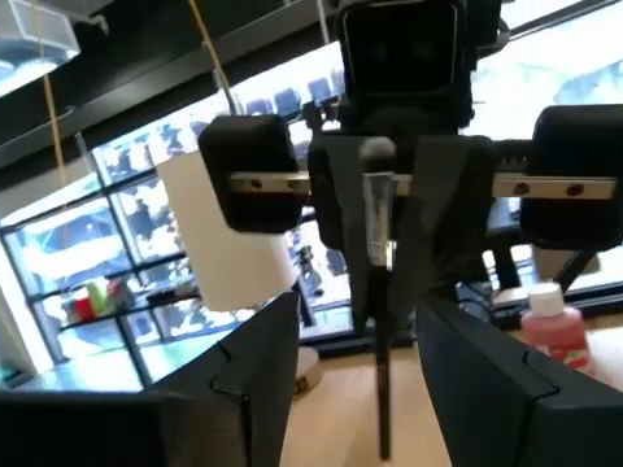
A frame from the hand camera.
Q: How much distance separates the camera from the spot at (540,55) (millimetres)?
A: 2504 mm
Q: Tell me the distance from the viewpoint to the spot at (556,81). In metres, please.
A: 2.519 m
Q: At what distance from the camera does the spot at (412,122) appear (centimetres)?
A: 18.5 cm
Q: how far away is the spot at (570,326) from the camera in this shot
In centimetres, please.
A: 35.6 cm
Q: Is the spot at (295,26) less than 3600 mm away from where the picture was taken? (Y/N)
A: Y
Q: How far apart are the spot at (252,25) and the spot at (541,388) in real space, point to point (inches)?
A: 128.8 in
